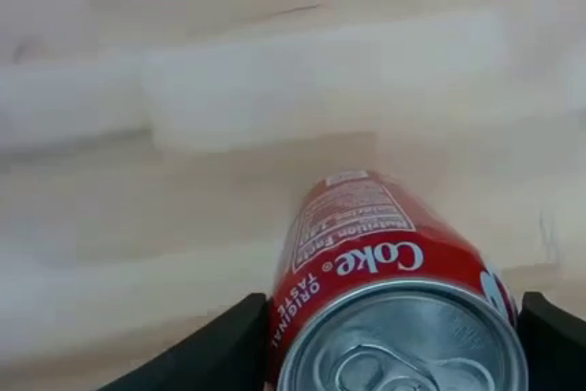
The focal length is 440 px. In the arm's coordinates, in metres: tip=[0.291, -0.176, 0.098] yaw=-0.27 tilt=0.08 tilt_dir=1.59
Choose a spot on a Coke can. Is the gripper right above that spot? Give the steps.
Coke can: at (399, 339)
Going straight down, the gripper lands at: (402, 318)
Error right in the image ≈ -0.002 m
Error up in the image ≈ 0.003 m
Image right, in the arm's axes = (cos(yaw), sin(yaw)) = (cos(-0.27), sin(-0.27)) = (0.964, -0.267)
Image up, in the arm's axes = (-sin(yaw), cos(yaw)) = (0.267, 0.964)
Move = error right × image right + error up × image up = -0.002 × (0.964, -0.267) + 0.003 × (0.267, 0.964) = (-0.001, 0.003) m
Target = tip + move = (0.291, -0.176) + (-0.001, 0.003) = (0.290, -0.173) m
Distance to move = √((-0.001)² + 0.003²) = 0.003 m
Lined up (within 0.02 m)? 0.003 < 0.02, so yes
